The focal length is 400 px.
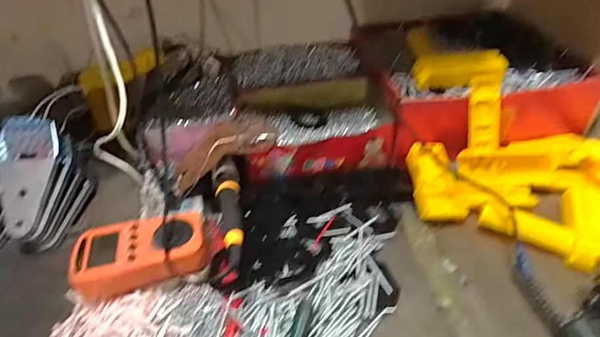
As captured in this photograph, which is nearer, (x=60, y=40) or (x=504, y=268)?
(x=504, y=268)

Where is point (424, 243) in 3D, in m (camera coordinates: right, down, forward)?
(0.147, 0.089, 0.476)

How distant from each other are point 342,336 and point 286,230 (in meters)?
0.13

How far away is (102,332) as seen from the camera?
0.40 metres

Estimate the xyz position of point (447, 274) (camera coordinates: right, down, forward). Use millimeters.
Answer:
(164, 117, 444)

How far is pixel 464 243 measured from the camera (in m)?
0.48

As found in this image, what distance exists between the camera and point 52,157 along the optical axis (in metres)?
0.49

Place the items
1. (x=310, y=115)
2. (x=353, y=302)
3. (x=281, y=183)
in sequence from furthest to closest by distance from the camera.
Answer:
(x=310, y=115) → (x=281, y=183) → (x=353, y=302)

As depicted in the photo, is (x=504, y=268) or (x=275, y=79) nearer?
(x=504, y=268)

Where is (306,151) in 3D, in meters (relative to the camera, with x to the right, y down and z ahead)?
(0.008, -0.022, 0.522)

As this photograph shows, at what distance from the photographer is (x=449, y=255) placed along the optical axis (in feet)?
1.52

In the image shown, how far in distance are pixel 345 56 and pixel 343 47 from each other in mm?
25

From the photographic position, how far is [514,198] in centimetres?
51.8

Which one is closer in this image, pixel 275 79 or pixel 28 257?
pixel 28 257

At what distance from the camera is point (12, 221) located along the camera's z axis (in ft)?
1.53

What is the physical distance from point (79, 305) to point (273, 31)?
50.7 centimetres

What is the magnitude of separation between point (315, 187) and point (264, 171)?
7.0 cm

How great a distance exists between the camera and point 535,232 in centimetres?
47.2

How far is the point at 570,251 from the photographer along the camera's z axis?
0.44m

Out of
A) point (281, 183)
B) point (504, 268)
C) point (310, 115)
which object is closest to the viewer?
point (504, 268)

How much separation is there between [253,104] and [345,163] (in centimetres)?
17.3

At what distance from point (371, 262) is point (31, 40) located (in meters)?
0.62

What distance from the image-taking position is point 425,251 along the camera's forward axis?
467 millimetres
